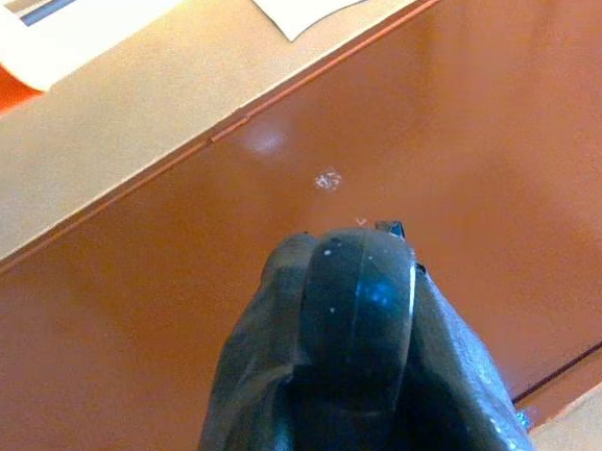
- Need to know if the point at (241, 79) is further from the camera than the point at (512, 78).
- Yes.
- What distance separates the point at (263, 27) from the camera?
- The depth is 112.8 centimeters.
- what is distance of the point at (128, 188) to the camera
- Approximately 101.1 centimeters.
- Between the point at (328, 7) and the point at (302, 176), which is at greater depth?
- I think the point at (328, 7).
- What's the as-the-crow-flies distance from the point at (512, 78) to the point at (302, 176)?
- My estimate is 49.6 centimeters.
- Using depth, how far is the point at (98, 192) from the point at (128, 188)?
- Estimated: 9.3 centimeters.
